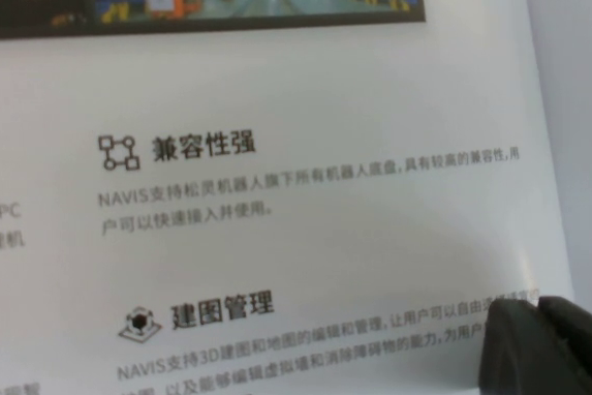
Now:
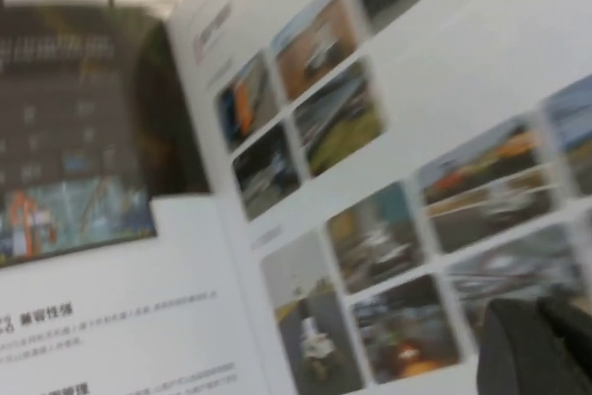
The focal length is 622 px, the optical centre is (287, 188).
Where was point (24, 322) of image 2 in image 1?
[161, 154]
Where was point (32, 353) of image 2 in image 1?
[173, 219]
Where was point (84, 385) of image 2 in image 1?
[266, 295]
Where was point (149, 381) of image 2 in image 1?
[382, 304]
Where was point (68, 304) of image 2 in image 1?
[248, 133]
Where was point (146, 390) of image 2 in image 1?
[375, 320]
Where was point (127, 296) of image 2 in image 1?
[358, 133]
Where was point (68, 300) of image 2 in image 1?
[248, 125]
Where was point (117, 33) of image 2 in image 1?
out of view
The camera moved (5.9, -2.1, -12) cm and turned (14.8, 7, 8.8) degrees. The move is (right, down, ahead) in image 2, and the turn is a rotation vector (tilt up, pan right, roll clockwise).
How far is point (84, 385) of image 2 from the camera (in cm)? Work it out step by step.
Match in image 1: (266, 295)
Lens distortion: small
Corrected for the turn = (266, 295) rotated by (-14.8, -7, -8.8) degrees = (216, 482)
Parallax in x = 216 - 84 = 132 px
Pixels from centre = 216 - 287 = -71 px
Depth = (focal length * move right - pixels from centre * move ahead) / parallax = (622 * 5.9 - (-71) * (-12)) / 132 = (3669.8 - 852) / 132 = 2817.8 / 132 = 21.3 cm
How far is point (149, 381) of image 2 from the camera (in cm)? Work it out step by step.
Match in image 1: (382, 304)
Lens distortion: small
Corrected for the turn = (382, 304) rotated by (-14.8, -7, -8.8) degrees = (341, 468)
Parallax in x = 341 - 149 = 192 px
Pixels from centre = 341 - 287 = 54 px
Depth = (focal length * move right - pixels from centre * move ahead) / parallax = (622 * 5.9 - 54 * (-12)) / 192 = (3669.8 - (-648)) / 192 = 4317.8 / 192 = 22.5 cm
